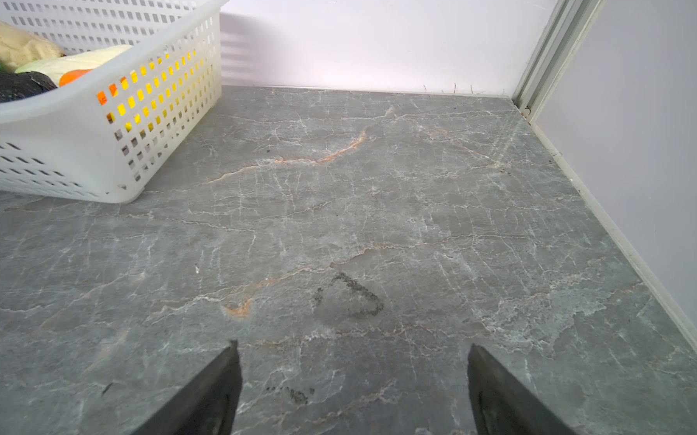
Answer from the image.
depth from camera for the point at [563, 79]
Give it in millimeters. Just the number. 341
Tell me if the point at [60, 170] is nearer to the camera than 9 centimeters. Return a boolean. False
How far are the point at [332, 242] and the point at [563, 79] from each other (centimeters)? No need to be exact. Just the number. 38
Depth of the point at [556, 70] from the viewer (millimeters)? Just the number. 351
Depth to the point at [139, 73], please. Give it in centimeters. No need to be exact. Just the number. 20
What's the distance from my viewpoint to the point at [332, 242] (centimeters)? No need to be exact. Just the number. 22
